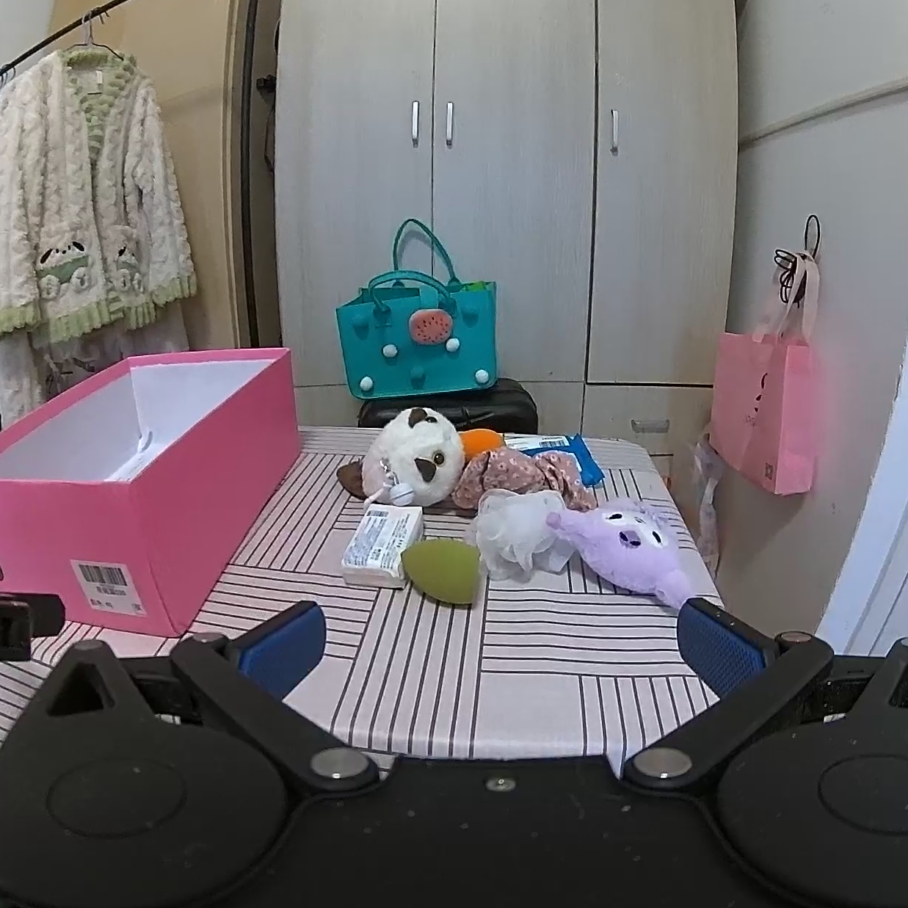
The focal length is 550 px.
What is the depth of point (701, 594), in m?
0.359
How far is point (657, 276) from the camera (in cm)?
117.5
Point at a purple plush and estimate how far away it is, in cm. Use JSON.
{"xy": [629, 548], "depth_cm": 34.8}
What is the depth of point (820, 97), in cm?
69.9
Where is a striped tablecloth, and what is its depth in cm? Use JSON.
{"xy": [545, 673], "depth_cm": 29.4}
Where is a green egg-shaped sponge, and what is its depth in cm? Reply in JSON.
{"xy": [445, 570], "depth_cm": 33.5}
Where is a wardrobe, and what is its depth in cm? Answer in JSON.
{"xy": [508, 159], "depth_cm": 103.8}
